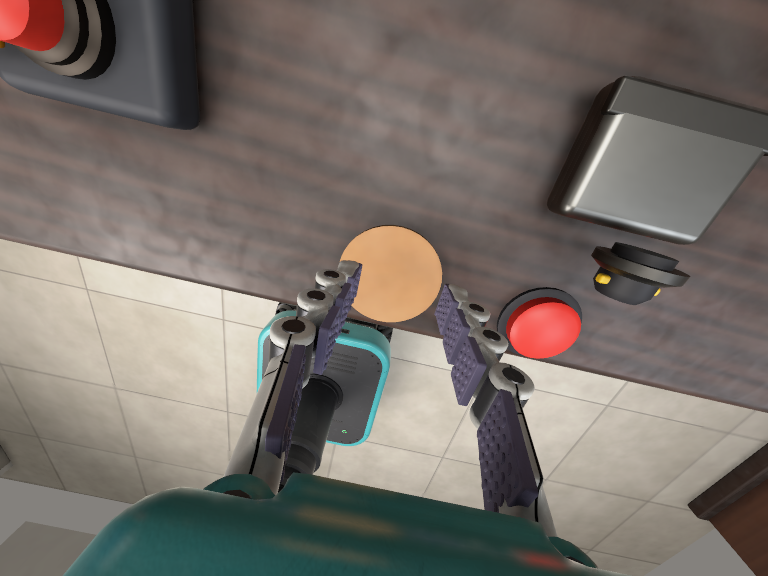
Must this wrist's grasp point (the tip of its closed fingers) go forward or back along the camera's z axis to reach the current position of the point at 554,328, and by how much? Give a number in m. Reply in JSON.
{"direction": "forward", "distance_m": 0.078}

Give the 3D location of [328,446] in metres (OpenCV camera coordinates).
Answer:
(-0.312, 0.892, 1.514)

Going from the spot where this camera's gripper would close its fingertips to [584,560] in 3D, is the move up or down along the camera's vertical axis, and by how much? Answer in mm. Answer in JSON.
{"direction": "down", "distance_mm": 42}

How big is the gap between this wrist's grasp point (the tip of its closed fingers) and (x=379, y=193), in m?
0.102

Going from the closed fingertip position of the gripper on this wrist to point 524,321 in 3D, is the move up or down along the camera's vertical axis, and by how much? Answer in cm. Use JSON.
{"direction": "down", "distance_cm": 2.0}

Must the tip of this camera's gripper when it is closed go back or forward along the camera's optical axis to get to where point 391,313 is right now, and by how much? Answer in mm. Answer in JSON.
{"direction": "forward", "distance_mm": 98}

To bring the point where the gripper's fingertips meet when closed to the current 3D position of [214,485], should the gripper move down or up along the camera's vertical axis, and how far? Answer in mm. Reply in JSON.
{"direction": "down", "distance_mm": 26}

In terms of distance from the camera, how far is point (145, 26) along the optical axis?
14.8 centimetres

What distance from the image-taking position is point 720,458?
1.346m

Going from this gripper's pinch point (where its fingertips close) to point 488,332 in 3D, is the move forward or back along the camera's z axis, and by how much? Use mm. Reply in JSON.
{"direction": "back", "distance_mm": 33}

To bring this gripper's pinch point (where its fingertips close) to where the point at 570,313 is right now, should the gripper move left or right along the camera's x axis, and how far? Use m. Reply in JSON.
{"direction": "right", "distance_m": 0.145}

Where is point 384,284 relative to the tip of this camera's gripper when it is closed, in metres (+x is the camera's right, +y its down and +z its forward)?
(-0.008, -0.012, 0.086)

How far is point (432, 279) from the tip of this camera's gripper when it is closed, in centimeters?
8.9

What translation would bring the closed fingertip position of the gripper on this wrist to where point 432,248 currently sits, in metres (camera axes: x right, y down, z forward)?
(0.031, -0.041, 0.070)

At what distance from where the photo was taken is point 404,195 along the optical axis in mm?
208

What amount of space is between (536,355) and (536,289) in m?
0.060

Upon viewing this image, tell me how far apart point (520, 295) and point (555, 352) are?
0.060m

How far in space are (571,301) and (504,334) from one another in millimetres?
61

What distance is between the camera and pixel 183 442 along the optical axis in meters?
1.590

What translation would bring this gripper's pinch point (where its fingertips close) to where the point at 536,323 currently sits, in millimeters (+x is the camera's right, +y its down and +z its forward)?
(120, 21, 77)
